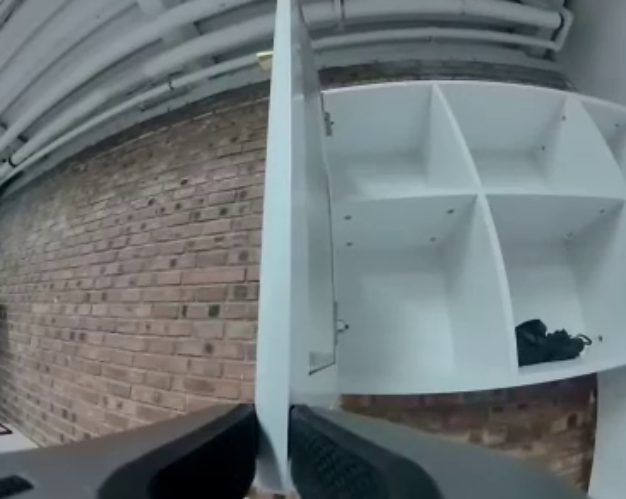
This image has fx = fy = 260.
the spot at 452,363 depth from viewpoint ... 534 mm
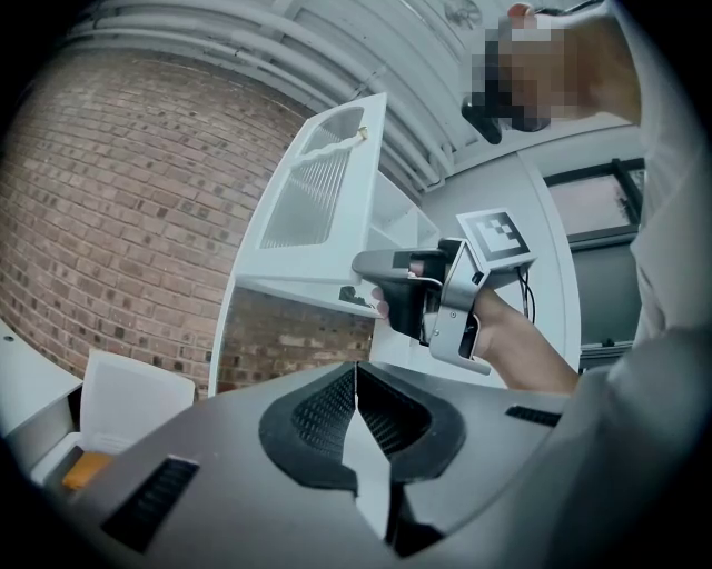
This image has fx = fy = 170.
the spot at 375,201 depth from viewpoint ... 896 mm
